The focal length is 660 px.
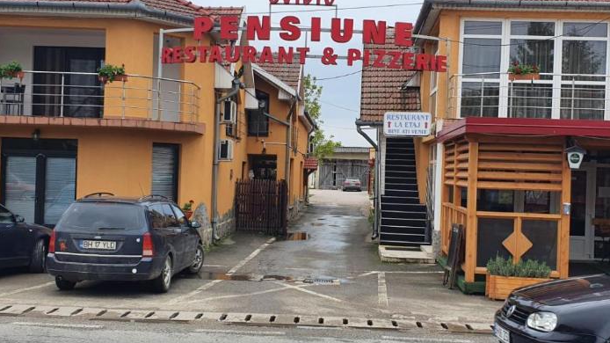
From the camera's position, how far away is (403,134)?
638 inches

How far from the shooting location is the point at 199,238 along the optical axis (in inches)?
527

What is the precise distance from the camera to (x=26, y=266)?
12.7 m

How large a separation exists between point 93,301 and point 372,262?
749cm

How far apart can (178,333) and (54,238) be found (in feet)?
11.1

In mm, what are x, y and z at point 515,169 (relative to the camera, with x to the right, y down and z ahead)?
(3642, -37, 11448)

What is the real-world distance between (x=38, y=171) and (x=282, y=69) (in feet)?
55.1

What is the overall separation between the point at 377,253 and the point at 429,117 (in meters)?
3.87

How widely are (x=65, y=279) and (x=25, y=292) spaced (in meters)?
0.76

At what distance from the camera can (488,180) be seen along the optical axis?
39.2 feet

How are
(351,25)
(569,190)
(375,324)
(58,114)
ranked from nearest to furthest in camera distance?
(375,324), (569,190), (351,25), (58,114)

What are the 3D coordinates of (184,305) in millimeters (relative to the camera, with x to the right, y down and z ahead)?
(-1830, 2031, 10010)

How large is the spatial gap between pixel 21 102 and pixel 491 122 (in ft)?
39.5

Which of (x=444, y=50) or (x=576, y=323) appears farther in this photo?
(x=444, y=50)

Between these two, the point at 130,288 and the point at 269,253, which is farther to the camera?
the point at 269,253

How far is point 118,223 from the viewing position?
407 inches

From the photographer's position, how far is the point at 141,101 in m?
15.9

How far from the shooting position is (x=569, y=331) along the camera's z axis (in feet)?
17.9

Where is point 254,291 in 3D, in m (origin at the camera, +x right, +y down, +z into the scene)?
(-0.88, 2.09, 11.48)

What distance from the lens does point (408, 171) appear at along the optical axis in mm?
20224

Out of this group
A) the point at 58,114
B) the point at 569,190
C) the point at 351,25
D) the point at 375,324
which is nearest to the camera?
the point at 375,324

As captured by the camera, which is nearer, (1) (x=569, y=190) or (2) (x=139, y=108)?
(1) (x=569, y=190)

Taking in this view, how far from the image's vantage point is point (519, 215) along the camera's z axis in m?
11.5
